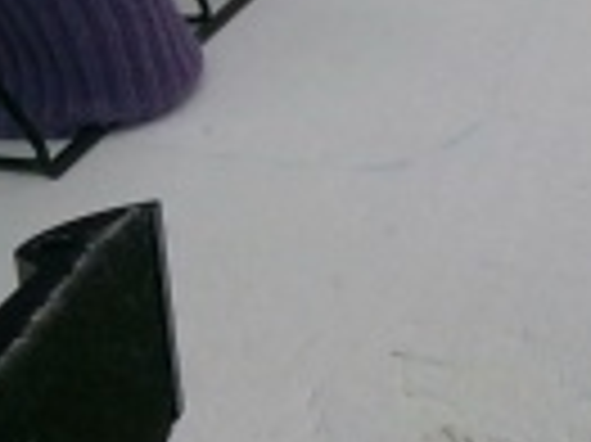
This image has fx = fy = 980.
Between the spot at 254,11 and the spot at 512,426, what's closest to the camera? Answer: the spot at 512,426
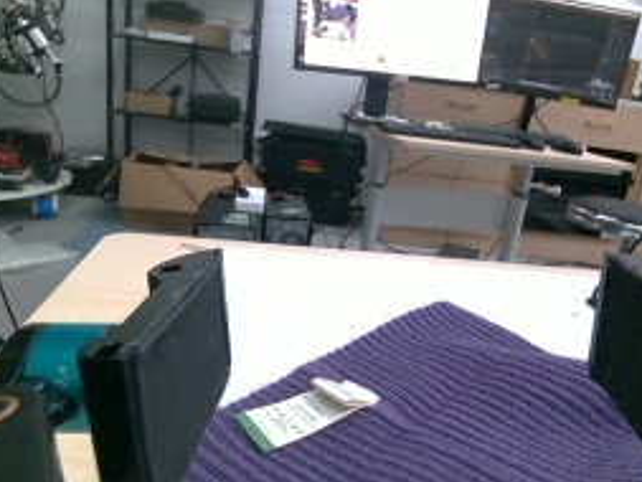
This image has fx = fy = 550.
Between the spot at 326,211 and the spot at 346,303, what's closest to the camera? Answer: the spot at 346,303
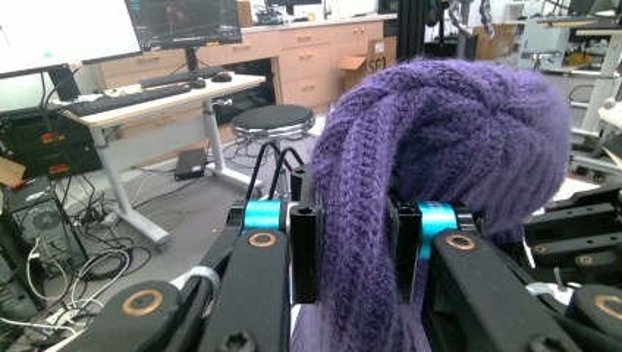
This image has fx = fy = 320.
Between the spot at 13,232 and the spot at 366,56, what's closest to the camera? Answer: the spot at 13,232
